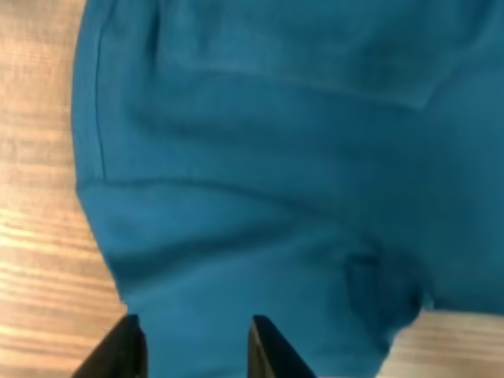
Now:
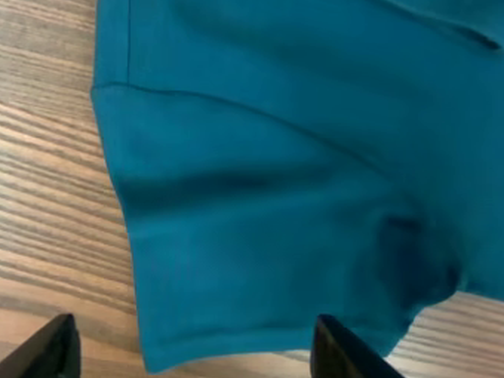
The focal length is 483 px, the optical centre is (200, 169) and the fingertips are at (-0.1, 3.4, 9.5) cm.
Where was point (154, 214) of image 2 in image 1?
[147, 282]
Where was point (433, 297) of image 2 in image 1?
[401, 319]
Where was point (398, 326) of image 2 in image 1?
[377, 349]
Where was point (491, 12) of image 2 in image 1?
[399, 80]
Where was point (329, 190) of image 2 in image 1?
[293, 240]
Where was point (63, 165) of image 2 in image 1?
[61, 251]
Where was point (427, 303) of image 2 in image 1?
[399, 325]
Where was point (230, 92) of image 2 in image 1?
[192, 174]
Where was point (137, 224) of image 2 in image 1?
[133, 292]
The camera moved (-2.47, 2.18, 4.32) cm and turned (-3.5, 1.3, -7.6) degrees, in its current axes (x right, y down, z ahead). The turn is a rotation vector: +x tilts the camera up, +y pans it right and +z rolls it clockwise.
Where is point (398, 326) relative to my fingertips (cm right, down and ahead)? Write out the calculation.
In image 1: (377, 349)
Lens distortion: small
Corrected for the turn = (377, 349) rotated by (3.5, -1.3, 7.6) degrees = (338, 335)
Disparity in x = 338 - 398 = -60 px
Pixels from centre = 338 - 200 = 138 px
Depth = (focal length · move right - pixels from centre · move ahead) / disparity = (483 · (-2.47) - 138 · 4.32) / (-60) = (-1193.01 - 596.16) / (-60) = -1789.17 / (-60) = 29.8 cm
Right of the camera = (x - centre x) · depth / focal length = (398 - 200) · 29.8 / 483 = 12.2 cm
Down from the camera = (y - centre y) · depth / focal length = (326 - 169) · 29.8 / 483 = 9.7 cm
From the fingertips = (right, down, depth) - fingertips = (12.2, 9.7, 29.8) - (-0.1, 3.4, 9.5) = (12.3, 6.3, 20.3) cm
Between the fingers? no
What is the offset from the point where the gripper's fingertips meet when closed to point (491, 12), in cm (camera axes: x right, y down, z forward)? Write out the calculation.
In image 1: (399, 80)
Lens distortion: small
Corrected for the turn = (399, 80) rotated by (3.5, -1.3, 7.6) degrees = (400, 77)
Disparity in x = 400 - 491 = -91 px
Pixels from centre = 400 - 200 = 200 px
Depth = (focal length · move right - pixels from centre · move ahead) / disparity = (483 · (-2.47) - 200 · 4.32) / (-91) = (-1193.01 - 864) / (-91) = -2057.01 / (-91) = 22.6 cm
Right of the camera ≈ 13.8 cm
Down from the camera ≈ -7.4 cm
From the fingertips = (right, down, depth) - fingertips = (13.8, -7.4, 22.6) - (-0.1, 3.4, 9.5) = (13.9, -10.8, 13.1) cm
Between the fingers? no
